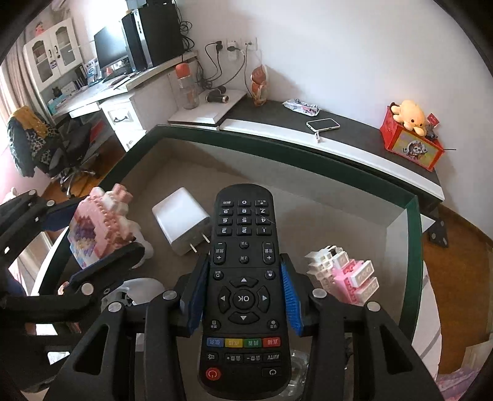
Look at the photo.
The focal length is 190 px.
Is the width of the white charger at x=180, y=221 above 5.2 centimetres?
nope

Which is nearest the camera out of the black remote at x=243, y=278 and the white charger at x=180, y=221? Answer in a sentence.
Comparing the black remote at x=243, y=278 and the white charger at x=180, y=221, the smaller distance from the camera belongs to the black remote.

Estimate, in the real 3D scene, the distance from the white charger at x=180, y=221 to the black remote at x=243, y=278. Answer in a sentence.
The vector from the white charger at x=180, y=221 to the black remote at x=243, y=278 has a length of 0.075 metres.

